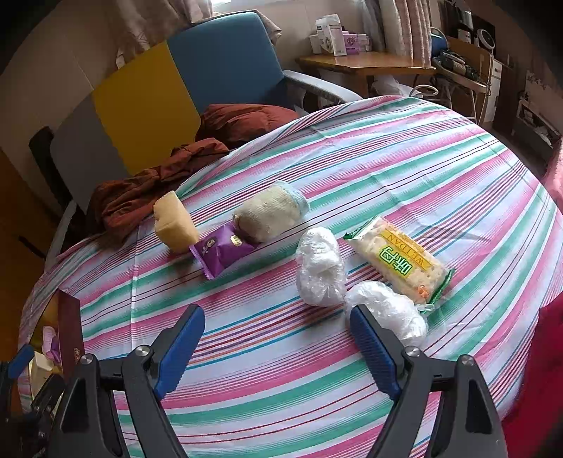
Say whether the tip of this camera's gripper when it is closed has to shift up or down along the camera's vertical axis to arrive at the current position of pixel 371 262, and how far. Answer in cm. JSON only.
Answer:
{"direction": "up", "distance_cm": 2.1}

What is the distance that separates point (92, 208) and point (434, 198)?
61.5 cm

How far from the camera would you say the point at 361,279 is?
0.193 m

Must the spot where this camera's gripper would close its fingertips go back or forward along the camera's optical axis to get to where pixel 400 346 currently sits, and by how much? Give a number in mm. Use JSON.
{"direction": "back", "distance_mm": 57}

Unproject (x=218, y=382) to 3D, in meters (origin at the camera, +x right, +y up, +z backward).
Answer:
(-0.054, -0.126, -0.166)

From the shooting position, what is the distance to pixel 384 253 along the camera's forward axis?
179 millimetres

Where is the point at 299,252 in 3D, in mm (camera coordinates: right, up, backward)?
(20, -5, -186)

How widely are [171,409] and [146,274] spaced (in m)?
0.180

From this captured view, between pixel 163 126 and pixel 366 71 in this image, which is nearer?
pixel 366 71

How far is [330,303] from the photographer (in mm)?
177

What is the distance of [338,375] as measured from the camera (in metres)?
0.150

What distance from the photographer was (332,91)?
0.481 meters

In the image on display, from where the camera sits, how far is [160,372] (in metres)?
0.061

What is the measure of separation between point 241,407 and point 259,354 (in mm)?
54

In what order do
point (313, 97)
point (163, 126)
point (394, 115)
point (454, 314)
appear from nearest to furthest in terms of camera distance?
point (454, 314)
point (394, 115)
point (163, 126)
point (313, 97)

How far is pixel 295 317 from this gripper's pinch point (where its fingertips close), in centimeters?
6.8

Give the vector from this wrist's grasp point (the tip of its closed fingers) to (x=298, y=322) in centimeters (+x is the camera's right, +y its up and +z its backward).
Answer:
(1.9, -3.2, -5.6)

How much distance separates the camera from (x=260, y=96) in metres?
0.706

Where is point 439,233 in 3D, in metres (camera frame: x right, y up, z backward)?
(0.184, 0.015, -0.193)

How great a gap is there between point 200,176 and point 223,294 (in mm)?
217

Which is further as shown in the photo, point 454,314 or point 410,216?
point 410,216

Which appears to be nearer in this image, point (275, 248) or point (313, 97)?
point (275, 248)

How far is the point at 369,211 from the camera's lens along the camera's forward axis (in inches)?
9.17

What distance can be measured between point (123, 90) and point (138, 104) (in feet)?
0.342

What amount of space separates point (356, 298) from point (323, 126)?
1.077 feet

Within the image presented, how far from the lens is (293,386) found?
6.03 inches

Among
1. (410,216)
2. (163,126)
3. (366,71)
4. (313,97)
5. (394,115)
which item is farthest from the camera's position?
(313,97)
